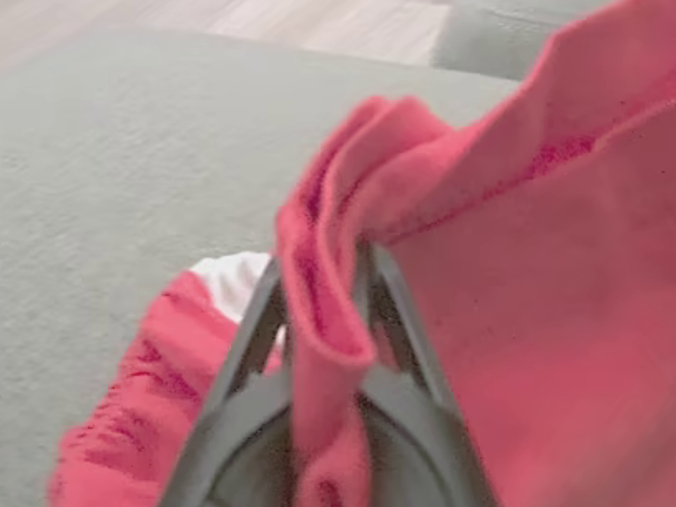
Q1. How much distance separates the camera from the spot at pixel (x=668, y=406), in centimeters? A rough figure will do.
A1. 13 cm, roughly.

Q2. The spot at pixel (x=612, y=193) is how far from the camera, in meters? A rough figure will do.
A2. Approximately 0.12 m.

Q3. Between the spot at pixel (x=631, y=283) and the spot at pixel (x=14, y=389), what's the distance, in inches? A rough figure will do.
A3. roughly 9 in

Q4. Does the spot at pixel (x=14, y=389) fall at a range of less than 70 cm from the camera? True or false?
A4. true

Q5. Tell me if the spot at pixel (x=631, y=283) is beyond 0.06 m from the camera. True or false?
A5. true

